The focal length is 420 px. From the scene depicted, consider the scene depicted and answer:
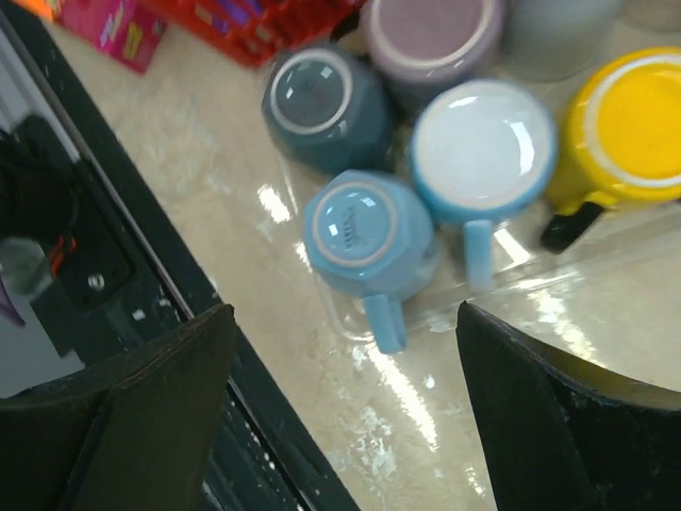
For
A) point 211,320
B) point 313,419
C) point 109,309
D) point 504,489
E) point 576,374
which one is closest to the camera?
point 576,374

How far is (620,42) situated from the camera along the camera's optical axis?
29.9 centimetres

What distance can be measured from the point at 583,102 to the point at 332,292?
0.215 meters

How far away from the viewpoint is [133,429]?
8.1 cm

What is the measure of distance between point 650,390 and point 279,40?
0.334 meters

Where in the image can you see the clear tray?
(537, 278)

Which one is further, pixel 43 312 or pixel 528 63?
pixel 43 312

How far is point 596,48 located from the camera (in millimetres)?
288

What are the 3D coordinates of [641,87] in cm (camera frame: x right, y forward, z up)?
(15.4, 21.8, 9.2)

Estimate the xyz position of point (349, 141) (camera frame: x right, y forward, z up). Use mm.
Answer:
(0, 239, 69)

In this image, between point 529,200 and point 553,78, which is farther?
point 553,78

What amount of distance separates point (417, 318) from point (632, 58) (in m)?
0.211

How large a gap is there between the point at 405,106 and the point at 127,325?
0.310 metres

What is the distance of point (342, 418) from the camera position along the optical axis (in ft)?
1.121

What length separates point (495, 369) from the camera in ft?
0.363

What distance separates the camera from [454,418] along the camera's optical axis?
32.1 centimetres

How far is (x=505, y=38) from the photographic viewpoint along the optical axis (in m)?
0.292

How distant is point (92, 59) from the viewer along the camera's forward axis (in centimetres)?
40.6
